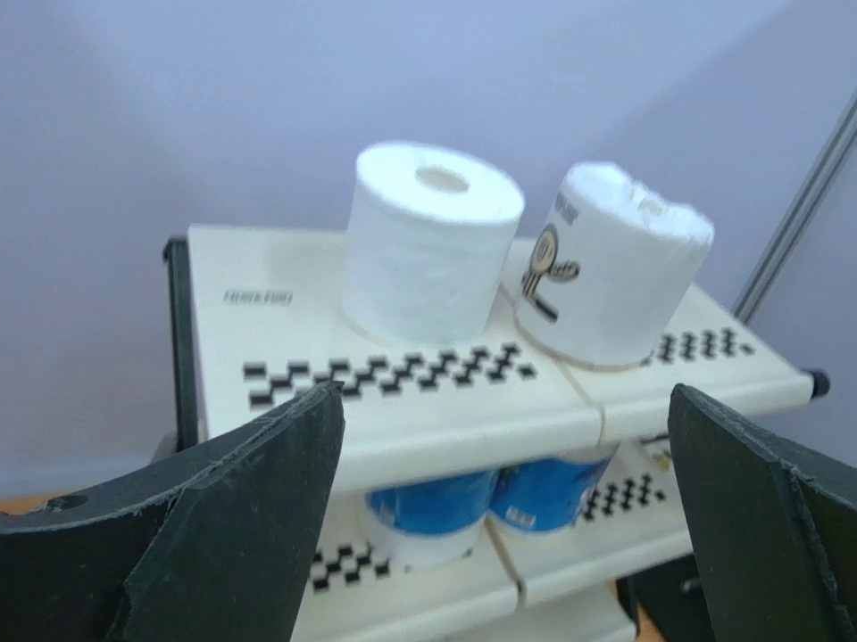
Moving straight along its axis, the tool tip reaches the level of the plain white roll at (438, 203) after 19.1 cm.
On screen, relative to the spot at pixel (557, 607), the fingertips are higher.
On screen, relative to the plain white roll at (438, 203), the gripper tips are lower.
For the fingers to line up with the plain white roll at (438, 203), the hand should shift 4.1 cm to the left.
